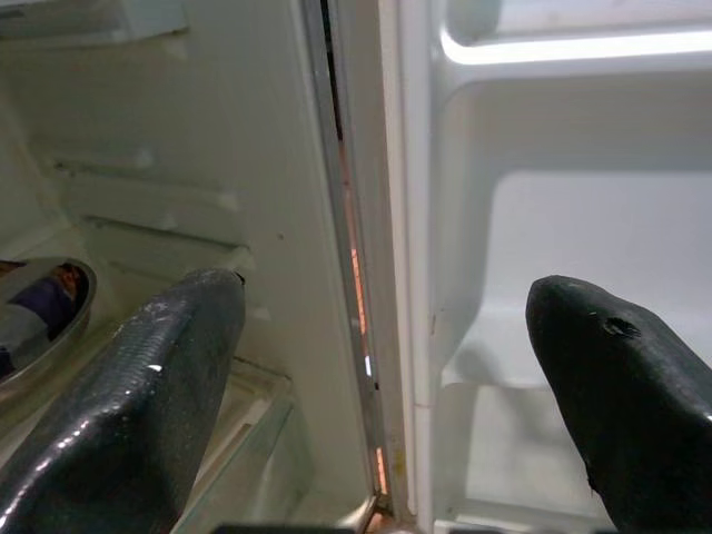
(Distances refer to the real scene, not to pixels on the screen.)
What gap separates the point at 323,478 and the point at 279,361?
223 millimetres

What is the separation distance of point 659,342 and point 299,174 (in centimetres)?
29.5

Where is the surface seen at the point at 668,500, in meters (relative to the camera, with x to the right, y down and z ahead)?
(0.042, 0.031, 0.061)

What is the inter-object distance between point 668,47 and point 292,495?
0.62 metres

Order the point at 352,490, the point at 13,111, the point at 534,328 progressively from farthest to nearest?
1. the point at 352,490
2. the point at 13,111
3. the point at 534,328

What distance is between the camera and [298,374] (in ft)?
1.62

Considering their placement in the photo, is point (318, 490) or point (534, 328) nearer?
point (534, 328)

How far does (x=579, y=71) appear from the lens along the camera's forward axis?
0.18m

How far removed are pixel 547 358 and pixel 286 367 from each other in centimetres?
42.9

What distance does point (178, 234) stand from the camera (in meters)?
0.44

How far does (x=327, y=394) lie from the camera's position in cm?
49.2

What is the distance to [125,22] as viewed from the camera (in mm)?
274

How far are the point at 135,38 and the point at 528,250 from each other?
0.29 m

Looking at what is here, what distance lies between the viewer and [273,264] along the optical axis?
16.15 inches

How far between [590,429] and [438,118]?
15.6 centimetres

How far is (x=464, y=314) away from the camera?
35.1cm

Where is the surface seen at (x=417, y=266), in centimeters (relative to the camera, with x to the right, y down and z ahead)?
(3.1, -0.1, 24.5)

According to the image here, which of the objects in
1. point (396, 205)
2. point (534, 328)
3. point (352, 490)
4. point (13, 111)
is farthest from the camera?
point (352, 490)

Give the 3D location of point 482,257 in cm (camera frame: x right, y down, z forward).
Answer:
(8.8, -0.8, 32.5)

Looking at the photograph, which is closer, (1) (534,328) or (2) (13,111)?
(1) (534,328)

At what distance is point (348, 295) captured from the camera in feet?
1.28

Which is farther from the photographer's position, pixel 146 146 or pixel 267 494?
pixel 267 494

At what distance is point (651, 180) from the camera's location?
267 mm
